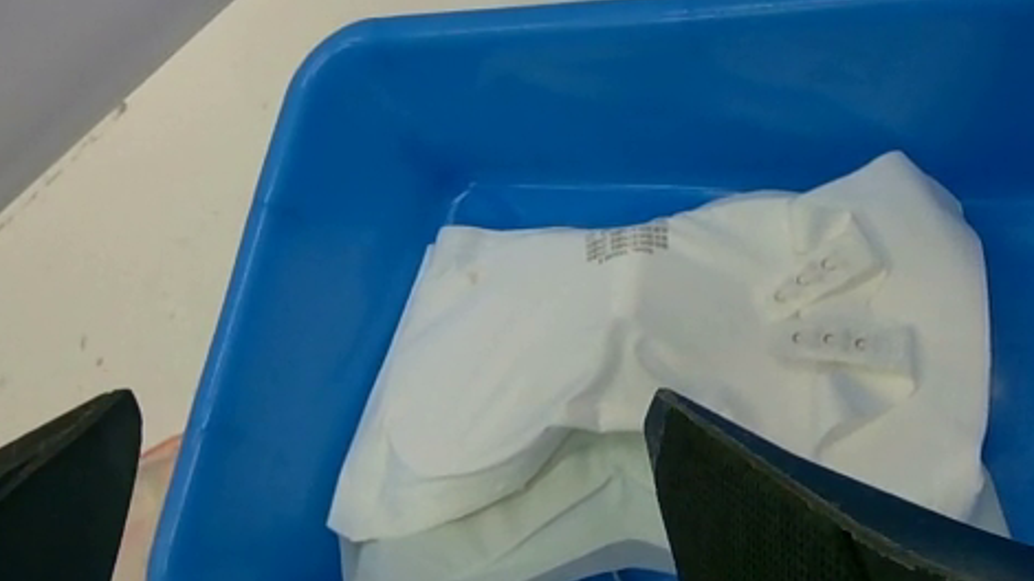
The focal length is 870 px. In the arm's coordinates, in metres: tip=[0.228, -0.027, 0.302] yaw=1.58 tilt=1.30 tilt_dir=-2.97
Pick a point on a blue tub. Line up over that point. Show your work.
Blue tub: pixel (619, 111)
Spot straight below the gripper: (731, 528)
Error right in the picture ≈ -0.012 m
Error up in the picture ≈ 0.182 m
Picture right, in the arm's axes = (cos(yaw), sin(yaw)) = (cos(1.58), sin(1.58)) = (-0.009, 1.000)
Picture up, in the arm's axes = (-sin(yaw), cos(yaw)) = (-1.000, -0.009)
Move = error right × picture right + error up × picture up = -0.012 × (-0.009, 1.000) + 0.182 × (-1.000, -0.009) = (-0.182, -0.014) m
New position = tip + move = (0.228, -0.027) + (-0.182, -0.014) = (0.046, -0.041) m
Length of the move = √((-0.182)² + (-0.014)²) = 0.183 m
Lined up to begin with (within 0.02 m)? 0.183 ≥ 0.02, so no
